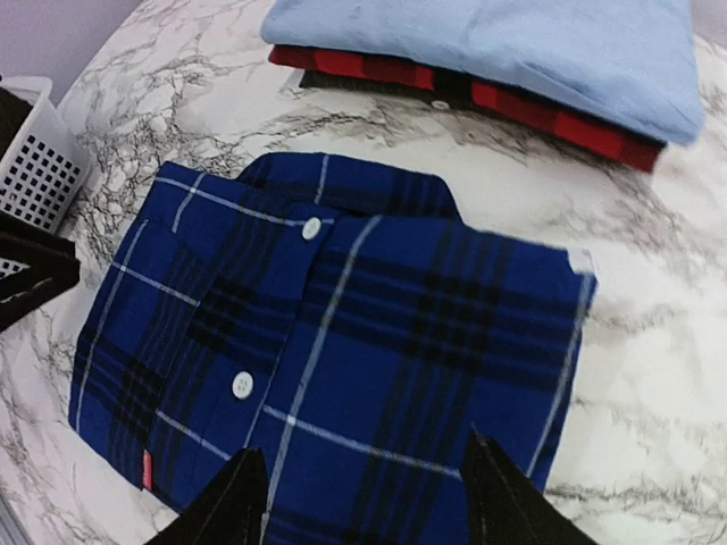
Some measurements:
The surface at 654,51 closer than 4 inches to the lens?
no
If I'm looking through this camera, how far away is the surface at 325,392? Answer in inches. A rough figure will do.
6
If you measured from the camera, would the surface at 59,214 or the surface at 420,186 be closer?
surface at 420,186
Can you measure the surface at 654,51 to the surface at 376,240? Answer in inches. A rough figure will do.
7
